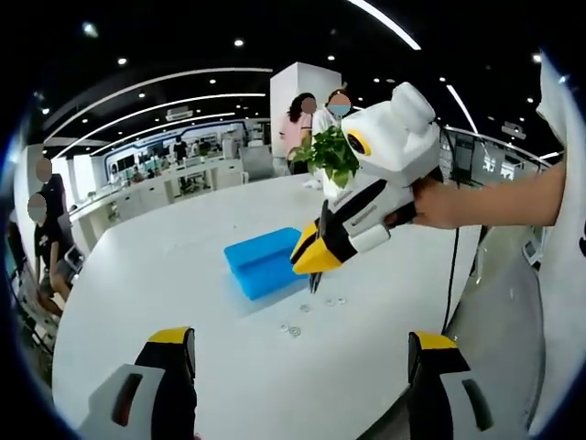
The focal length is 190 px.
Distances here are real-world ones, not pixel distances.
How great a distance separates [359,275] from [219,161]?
2586mm

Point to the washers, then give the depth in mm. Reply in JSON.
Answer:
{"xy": [295, 332], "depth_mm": 265}

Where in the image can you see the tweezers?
(313,278)

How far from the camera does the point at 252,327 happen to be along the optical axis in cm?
27.1

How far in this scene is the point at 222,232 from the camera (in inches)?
21.93

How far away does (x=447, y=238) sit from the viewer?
1.606 ft

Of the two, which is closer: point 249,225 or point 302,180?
point 249,225

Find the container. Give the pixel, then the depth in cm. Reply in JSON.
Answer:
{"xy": [266, 261], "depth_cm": 41.9}

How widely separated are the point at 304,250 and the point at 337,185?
2.022ft

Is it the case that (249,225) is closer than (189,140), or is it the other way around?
(249,225)

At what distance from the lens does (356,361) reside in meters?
0.215

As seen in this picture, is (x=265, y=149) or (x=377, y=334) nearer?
(x=377, y=334)

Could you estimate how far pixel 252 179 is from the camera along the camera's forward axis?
2414 millimetres

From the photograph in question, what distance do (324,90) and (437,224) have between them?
3654mm

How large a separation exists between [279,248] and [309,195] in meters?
0.460

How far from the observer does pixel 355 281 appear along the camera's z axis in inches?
14.15

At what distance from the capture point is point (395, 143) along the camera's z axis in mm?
115

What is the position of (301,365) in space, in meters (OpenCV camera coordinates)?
(-0.003, 0.168, 0.216)

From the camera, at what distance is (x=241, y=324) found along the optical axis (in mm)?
274

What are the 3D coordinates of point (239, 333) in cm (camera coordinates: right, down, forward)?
(-9.9, 14.6, 26.0)
